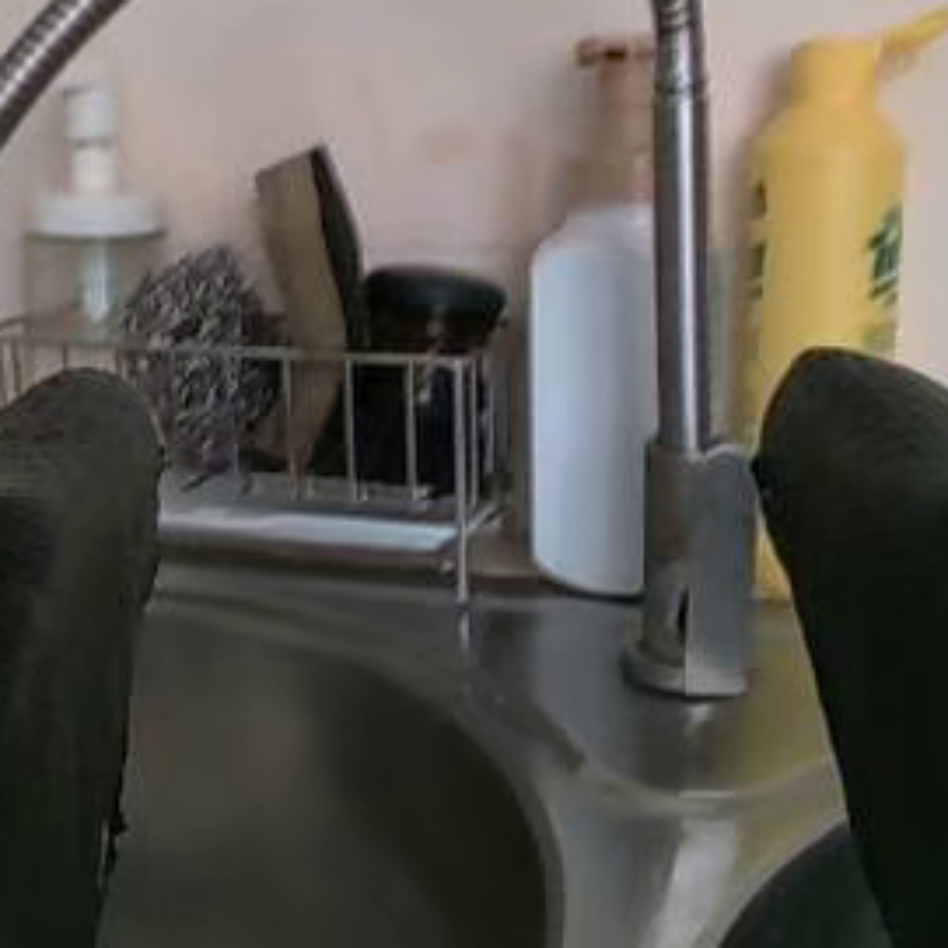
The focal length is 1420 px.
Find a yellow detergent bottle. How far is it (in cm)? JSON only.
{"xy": [827, 155], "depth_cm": 45.4}
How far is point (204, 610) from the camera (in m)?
0.494
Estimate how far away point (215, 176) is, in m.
0.572
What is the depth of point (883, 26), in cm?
48.0
